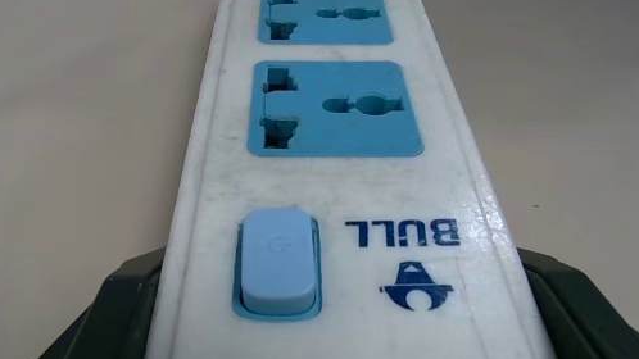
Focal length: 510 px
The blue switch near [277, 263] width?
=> 1.1 cm
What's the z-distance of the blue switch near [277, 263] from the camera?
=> 7.2 cm
